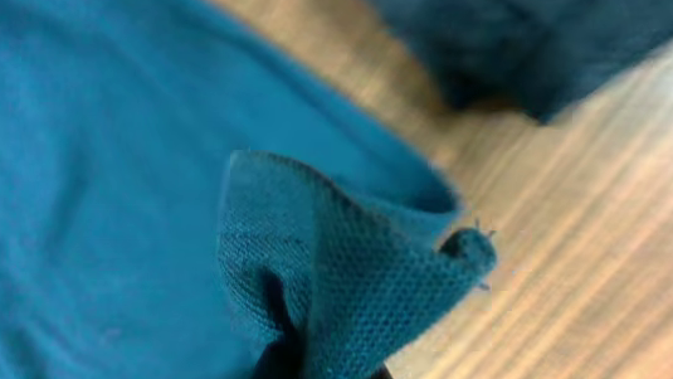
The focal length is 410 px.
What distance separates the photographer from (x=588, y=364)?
0.549 ft

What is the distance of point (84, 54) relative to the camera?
19.1 centimetres

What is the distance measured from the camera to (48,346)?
0.244 m

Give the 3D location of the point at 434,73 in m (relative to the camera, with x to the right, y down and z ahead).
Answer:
(0.036, -0.042, 0.149)

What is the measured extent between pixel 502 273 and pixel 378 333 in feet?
0.358

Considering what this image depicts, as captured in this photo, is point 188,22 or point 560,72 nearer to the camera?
point 560,72

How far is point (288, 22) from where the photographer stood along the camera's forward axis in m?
0.164

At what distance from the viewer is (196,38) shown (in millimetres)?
175

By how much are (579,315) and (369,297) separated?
0.421 feet

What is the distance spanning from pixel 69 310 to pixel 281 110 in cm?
17.7

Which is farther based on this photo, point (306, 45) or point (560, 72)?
point (306, 45)

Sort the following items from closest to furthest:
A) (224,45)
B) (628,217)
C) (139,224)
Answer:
(628,217), (224,45), (139,224)

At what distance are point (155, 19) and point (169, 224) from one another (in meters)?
0.097

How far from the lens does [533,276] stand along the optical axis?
164 mm

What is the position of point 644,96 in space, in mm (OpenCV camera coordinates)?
(106, -32, 141)

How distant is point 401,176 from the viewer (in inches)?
6.63

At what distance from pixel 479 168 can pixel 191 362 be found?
0.579 ft

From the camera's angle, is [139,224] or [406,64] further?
[139,224]

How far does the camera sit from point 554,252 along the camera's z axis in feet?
0.526

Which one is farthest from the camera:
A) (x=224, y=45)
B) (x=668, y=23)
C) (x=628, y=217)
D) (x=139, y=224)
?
(x=139, y=224)

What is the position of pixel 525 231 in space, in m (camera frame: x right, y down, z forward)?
(0.074, 0.016, 0.161)

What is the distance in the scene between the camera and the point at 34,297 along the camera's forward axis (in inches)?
9.37
